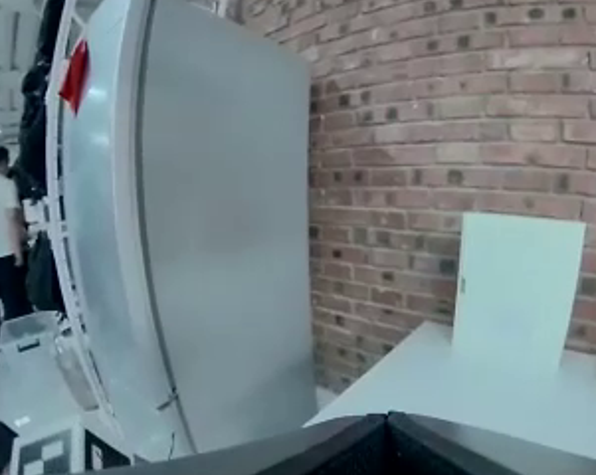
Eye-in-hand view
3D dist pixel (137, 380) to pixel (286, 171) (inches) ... 24.4
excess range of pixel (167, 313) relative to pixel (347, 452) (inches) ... 21.0
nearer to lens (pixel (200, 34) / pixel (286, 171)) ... pixel (200, 34)
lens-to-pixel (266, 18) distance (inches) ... 41.8
